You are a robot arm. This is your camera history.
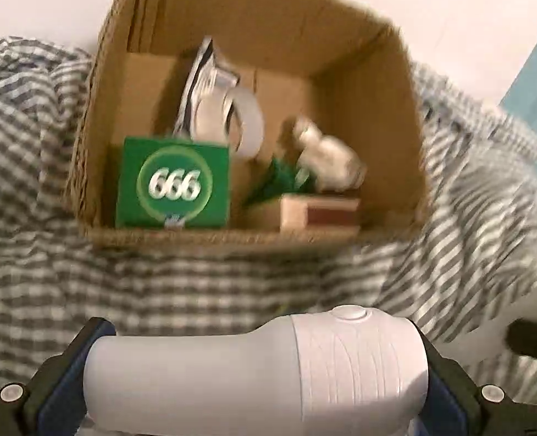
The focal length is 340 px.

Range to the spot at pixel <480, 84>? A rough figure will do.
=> about 62 centimetres
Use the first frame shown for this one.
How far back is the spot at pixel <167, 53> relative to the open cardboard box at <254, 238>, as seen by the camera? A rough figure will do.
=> about 10 centimetres
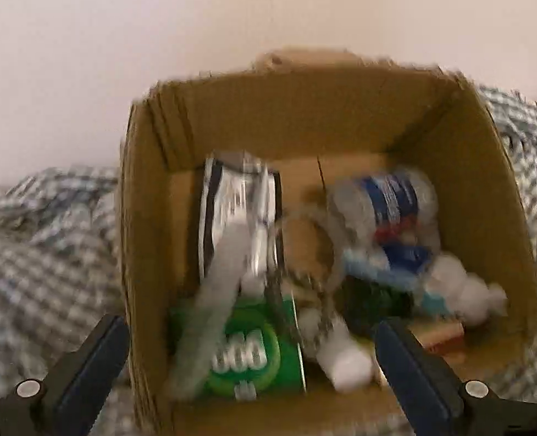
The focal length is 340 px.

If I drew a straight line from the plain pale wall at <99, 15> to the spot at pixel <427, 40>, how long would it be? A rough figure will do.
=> about 38 centimetres
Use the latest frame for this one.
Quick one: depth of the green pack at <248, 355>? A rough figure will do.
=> about 22 centimetres
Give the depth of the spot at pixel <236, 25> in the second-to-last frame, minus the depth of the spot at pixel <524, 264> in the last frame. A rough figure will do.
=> 9 centimetres
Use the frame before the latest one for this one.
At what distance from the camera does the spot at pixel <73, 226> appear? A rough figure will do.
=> about 28 centimetres
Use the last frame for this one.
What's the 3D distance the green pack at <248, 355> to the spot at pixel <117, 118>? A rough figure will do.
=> about 30 centimetres
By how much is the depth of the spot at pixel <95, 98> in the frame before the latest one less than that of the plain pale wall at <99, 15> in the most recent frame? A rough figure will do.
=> 7 centimetres
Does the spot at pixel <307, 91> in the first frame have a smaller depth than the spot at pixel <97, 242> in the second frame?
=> no
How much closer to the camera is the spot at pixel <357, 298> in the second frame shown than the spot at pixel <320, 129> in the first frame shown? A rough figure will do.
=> 15 centimetres
